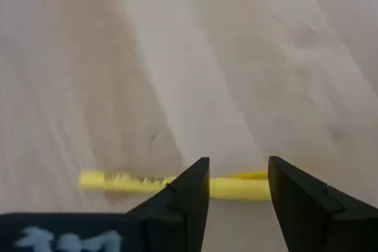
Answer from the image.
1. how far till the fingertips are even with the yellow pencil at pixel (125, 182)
About 1.1 cm
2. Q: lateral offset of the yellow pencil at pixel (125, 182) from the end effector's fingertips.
Left 6.3 cm
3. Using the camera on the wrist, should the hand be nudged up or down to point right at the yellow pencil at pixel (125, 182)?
Down
